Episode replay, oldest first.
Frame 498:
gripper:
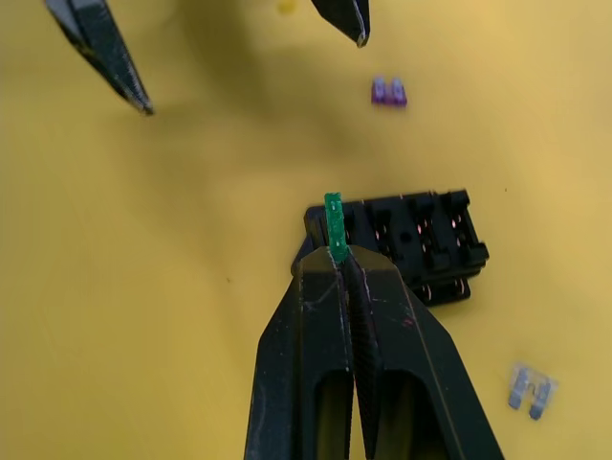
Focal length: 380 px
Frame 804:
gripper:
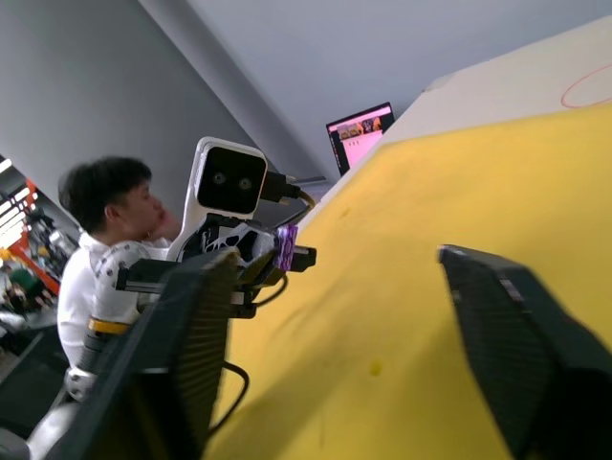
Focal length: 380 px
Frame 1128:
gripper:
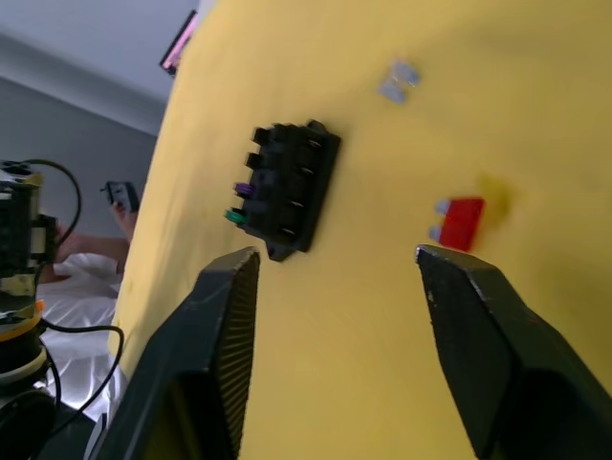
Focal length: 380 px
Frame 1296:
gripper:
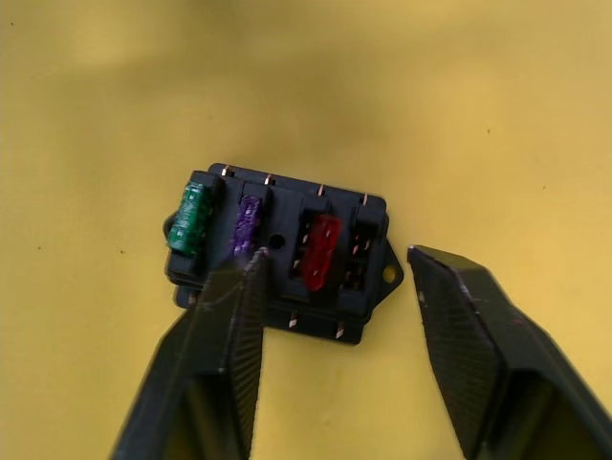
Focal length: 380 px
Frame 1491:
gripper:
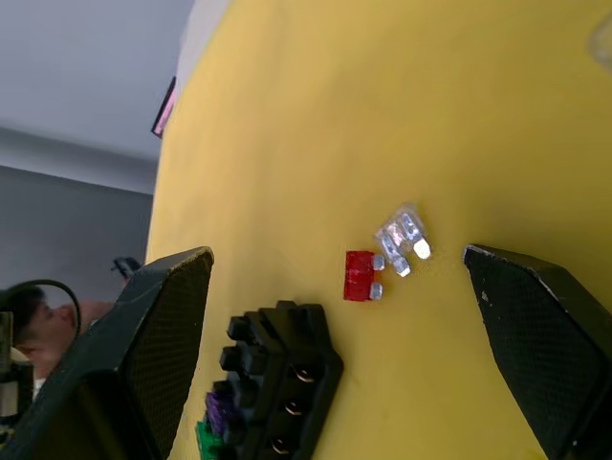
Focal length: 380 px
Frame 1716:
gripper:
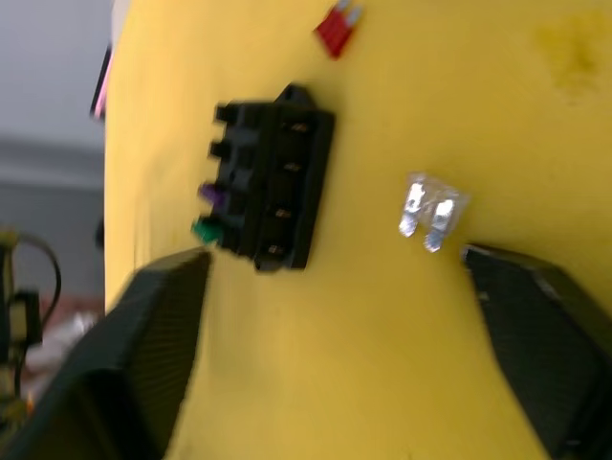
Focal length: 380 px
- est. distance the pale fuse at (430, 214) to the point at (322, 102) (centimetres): 7.4
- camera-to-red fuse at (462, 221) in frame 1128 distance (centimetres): 12.4
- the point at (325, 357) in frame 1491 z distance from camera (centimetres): 14.3
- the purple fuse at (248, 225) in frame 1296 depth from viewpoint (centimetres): 11.0
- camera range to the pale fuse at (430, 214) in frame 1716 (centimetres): 10.4
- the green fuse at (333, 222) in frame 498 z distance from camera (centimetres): 10.1
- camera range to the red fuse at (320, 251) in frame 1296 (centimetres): 11.1
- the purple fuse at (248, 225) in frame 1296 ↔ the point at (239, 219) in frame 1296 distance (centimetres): 0.5
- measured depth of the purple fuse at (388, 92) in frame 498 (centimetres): 19.5
